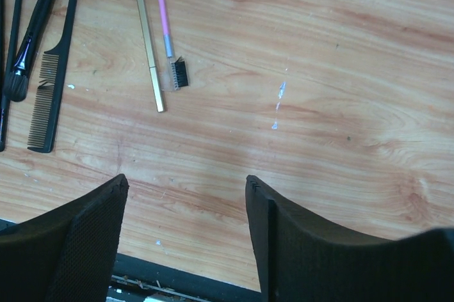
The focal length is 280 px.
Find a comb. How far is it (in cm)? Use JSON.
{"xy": [49, 91], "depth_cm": 25.4}
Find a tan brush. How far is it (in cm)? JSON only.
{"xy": [150, 59], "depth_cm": 24.3}
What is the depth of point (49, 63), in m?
0.254
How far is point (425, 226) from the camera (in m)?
0.235
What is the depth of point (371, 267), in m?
0.047
